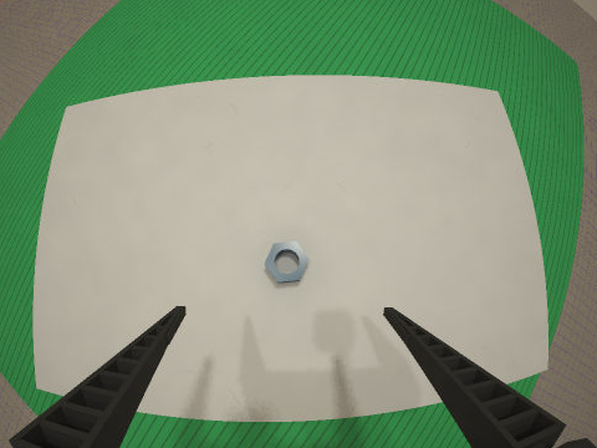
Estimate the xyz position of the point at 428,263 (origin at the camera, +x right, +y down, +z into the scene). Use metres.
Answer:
(0.146, 0.043, 0.330)

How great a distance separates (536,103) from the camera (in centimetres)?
40.4

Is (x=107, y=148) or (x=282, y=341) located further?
(x=107, y=148)

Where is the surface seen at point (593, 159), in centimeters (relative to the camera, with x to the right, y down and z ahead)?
(206.9, -44.0, 147.1)

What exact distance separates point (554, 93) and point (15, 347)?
967 millimetres

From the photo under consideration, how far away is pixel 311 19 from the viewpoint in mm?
419

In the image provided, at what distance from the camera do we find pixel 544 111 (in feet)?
1.317

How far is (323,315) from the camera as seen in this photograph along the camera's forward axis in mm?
313

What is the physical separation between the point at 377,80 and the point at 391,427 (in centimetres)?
43.0

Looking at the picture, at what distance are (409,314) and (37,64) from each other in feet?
8.748

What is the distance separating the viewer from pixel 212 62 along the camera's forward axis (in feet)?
1.280

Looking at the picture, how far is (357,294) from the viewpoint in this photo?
0.319 metres

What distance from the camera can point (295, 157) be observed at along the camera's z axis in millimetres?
355

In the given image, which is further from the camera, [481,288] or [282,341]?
[481,288]

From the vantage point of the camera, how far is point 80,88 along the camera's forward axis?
1.243ft

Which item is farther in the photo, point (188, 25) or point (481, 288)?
point (188, 25)

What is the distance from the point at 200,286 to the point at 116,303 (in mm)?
105
